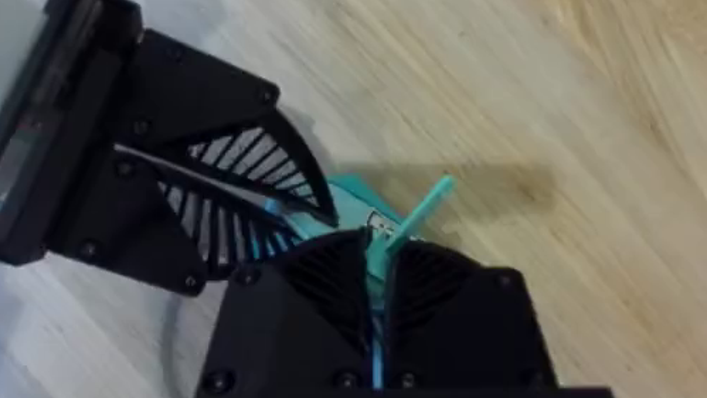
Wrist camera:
quick q: the spot at pixel (115, 204) farther from cam than the spot at pixel (13, 7)?
Options: No | Yes
Yes
How far apart, point to point, are the spot at pixel (13, 7) and the spot at pixel (115, 204)?
Options: 18.5cm | 31.2cm | 11.0cm | 6.5cm
6.5cm
The spot at pixel (150, 207) to the spot at pixel (153, 68), how far?
Options: 3.0cm | 1.8cm | 4.9cm
4.9cm
I'm trying to tell which is farther from the camera, the spot at pixel (153, 68) or the spot at pixel (33, 373).
Options: the spot at pixel (153, 68) | the spot at pixel (33, 373)
the spot at pixel (33, 373)
Along the viewing direction, how far away is the spot at pixel (139, 170)?
Options: 27.7cm | 18.1cm
18.1cm
